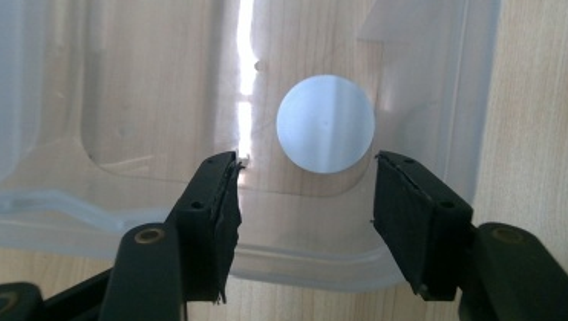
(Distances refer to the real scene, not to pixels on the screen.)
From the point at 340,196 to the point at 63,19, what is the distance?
0.640 ft

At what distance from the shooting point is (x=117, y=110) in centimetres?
19.6

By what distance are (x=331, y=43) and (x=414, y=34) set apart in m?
0.046

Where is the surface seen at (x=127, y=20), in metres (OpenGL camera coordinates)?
(-0.092, 0.082, -0.190)

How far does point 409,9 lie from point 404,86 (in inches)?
1.64

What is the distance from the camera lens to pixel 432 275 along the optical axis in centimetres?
7.5

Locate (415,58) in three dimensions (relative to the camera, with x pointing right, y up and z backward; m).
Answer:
(0.073, 0.057, -0.186)

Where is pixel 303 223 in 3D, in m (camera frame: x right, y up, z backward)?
(0.012, -0.038, -0.197)

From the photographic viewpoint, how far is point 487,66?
18.4 centimetres

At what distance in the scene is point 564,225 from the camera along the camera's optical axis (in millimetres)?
190

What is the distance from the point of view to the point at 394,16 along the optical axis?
185 millimetres

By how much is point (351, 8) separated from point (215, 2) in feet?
0.252

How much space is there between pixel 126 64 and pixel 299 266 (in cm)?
15.1

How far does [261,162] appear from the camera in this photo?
19.5 cm

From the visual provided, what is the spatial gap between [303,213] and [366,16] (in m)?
0.117

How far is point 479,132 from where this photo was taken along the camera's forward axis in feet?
0.616

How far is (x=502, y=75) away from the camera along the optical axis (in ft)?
0.608

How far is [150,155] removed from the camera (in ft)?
0.648
